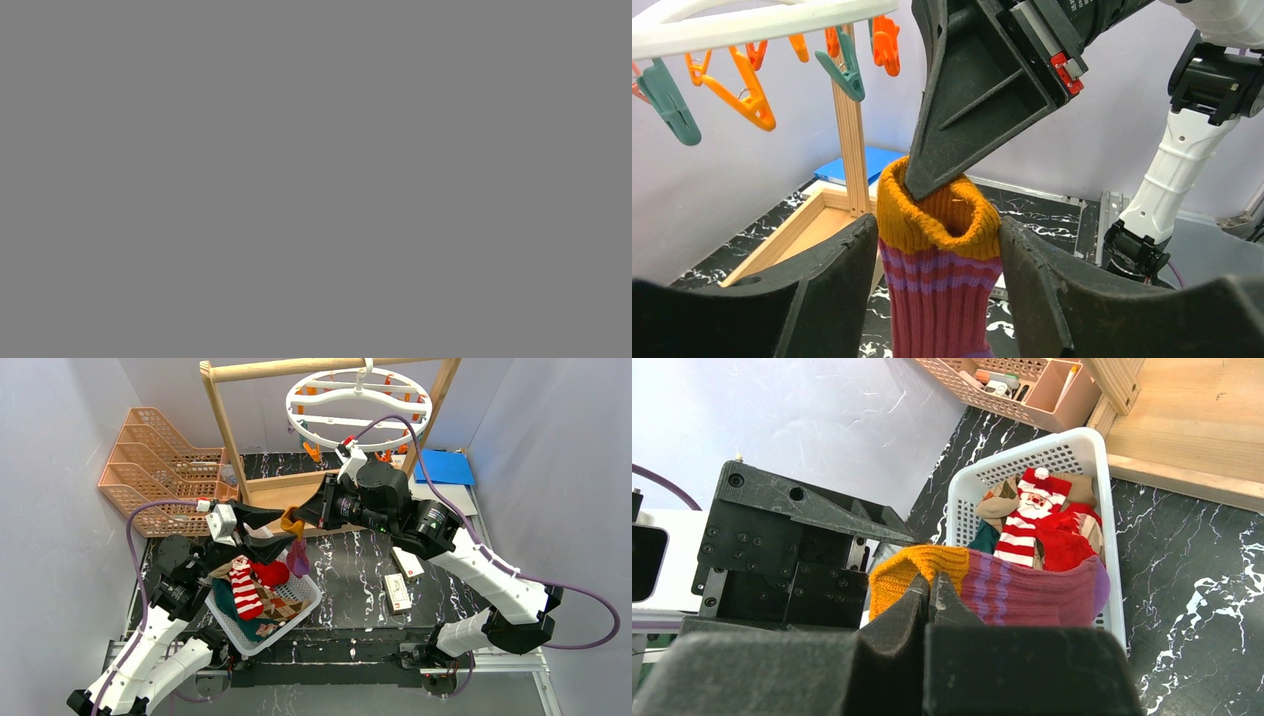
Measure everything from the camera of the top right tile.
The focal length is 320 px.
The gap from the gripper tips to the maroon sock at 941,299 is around 39 millimeters.
